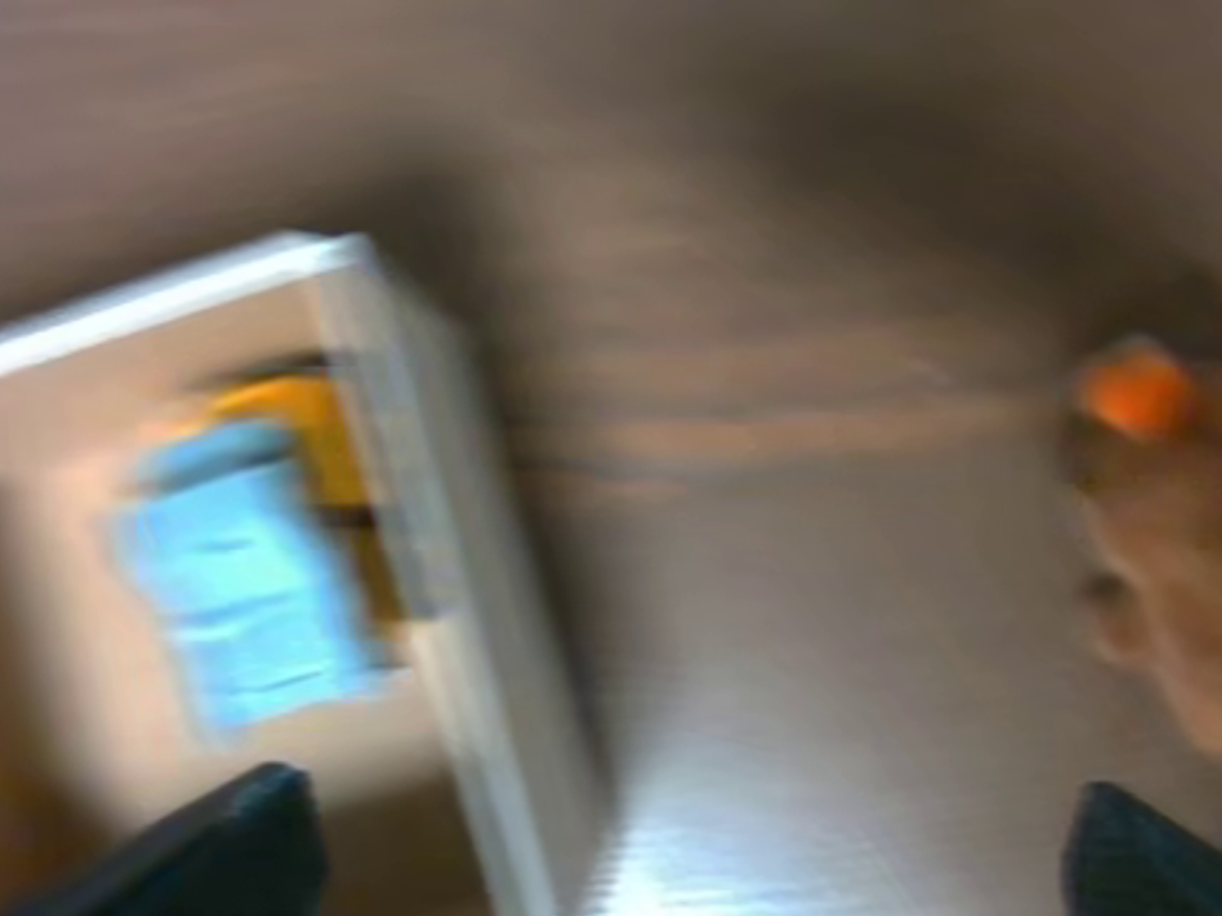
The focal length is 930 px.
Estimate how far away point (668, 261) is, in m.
0.31
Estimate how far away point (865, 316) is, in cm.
30.9
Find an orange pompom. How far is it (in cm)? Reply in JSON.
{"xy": [1134, 387], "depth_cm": 26.4}
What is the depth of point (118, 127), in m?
0.33
